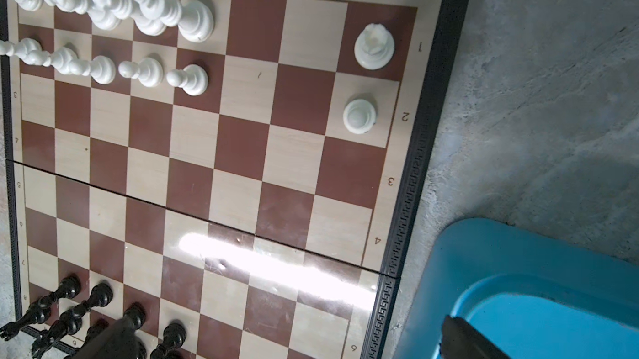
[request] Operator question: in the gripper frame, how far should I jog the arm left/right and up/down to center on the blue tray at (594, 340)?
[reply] To center the blue tray at (594, 340) on the tool axis, the gripper moves 155 millimetres to the right and 57 millimetres down.
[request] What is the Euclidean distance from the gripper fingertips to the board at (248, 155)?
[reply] The straight-line distance between the gripper tips and the board at (248, 155) is 99 millimetres.
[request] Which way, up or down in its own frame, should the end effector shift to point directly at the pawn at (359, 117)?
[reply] In the gripper's frame, pointing straight at the pawn at (359, 117) requires the gripper to move up.
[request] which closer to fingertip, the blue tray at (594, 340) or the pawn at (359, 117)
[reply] Between the blue tray at (594, 340) and the pawn at (359, 117), my fingertips are closest to the pawn.
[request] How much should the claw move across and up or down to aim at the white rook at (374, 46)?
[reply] Before approaching the white rook at (374, 46), the arm must first move 41 millimetres to the right and 67 millimetres up.
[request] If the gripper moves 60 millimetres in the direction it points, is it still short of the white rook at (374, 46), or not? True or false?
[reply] true
